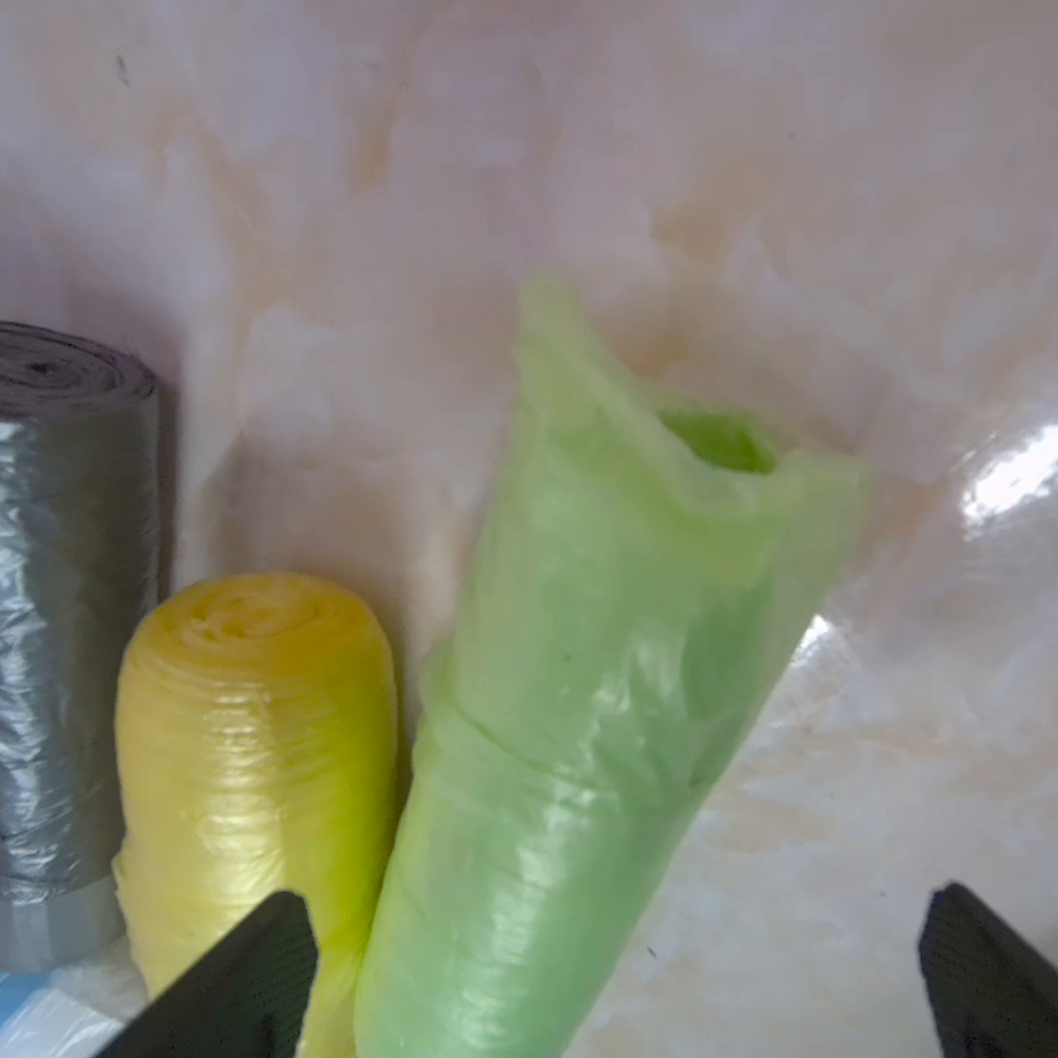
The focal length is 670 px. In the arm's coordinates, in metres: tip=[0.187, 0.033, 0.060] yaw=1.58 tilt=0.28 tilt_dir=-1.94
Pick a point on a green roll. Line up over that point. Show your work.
Green roll: at (662, 548)
Going straight down, the gripper lands at: (620, 887)
Error right in the image: about 0.005 m
Error up in the image: about 0.054 m
Image right, in the arm's axes = (cos(yaw), sin(yaw)) = (cos(1.58), sin(1.58)) = (-0.009, 1.000)
Image up, in the arm's axes = (-sin(yaw), cos(yaw)) = (-1.000, -0.009)
Move = error right * image right + error up * image up = 0.005 * (-0.009, 1.000) + 0.054 * (-1.000, -0.009) = (-0.054, 0.005) m
Goal = tip + move = (0.187, 0.033) + (-0.054, 0.005) = (0.133, 0.038) m
Length of the move = sqrt((-0.054)^2 + 0.005^2) = 0.054 m
Lined up already (within 0.02 m)? 0.054 >= 0.02, so no
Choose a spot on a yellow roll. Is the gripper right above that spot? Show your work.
Yellow roll: at (259, 663)
Going straight down, the gripper lands at: (620, 887)
Error right in the image: about -0.067 m
Error up in the image: about 0.023 m
Image right, in the arm's axes = (cos(yaw), sin(yaw)) = (cos(1.58), sin(1.58)) = (-0.009, 1.000)
Image up, in the arm's axes = (-sin(yaw), cos(yaw)) = (-1.000, -0.009)
Move = error right * image right + error up * image up = -0.067 * (-0.009, 1.000) + 0.023 * (-1.000, -0.009) = (-0.022, -0.067) m
Goal = tip + move = (0.187, 0.033) + (-0.022, -0.067) = (0.165, -0.034) m
Length of the move = sqrt((-0.022)^2 + (-0.067)^2) = 0.071 m
Lined up (within 0.02 m)? 0.071 >= 0.02, so no
